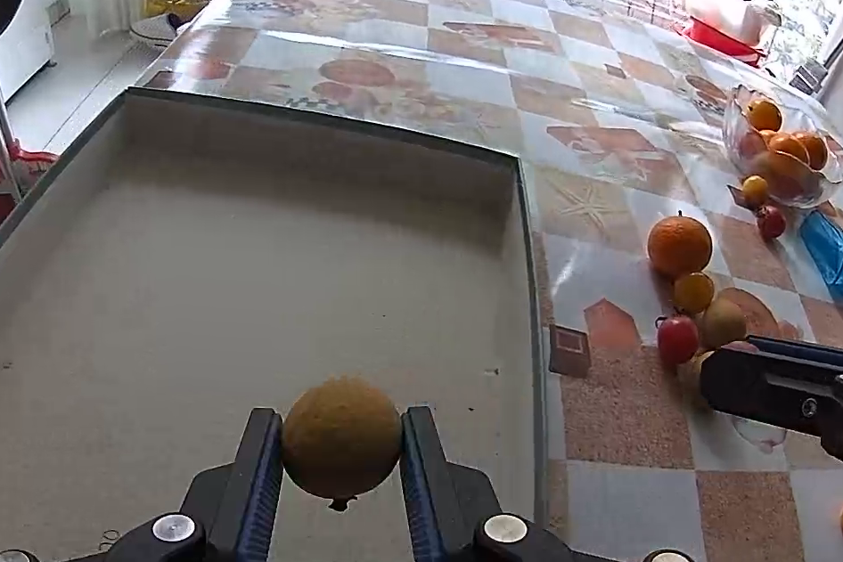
The side of the image the empty grey tray at pixel (x=192, y=298) must move toward to reach the tan round fruit at pixel (x=340, y=440) is the right.
The vertical direction in the picture that takes the empty grey tray at pixel (x=192, y=298) to the tan round fruit at pixel (x=340, y=440) is down.
the depth move for the tan round fruit at pixel (x=340, y=440) to reach the empty grey tray at pixel (x=192, y=298), relative to the camera, is farther
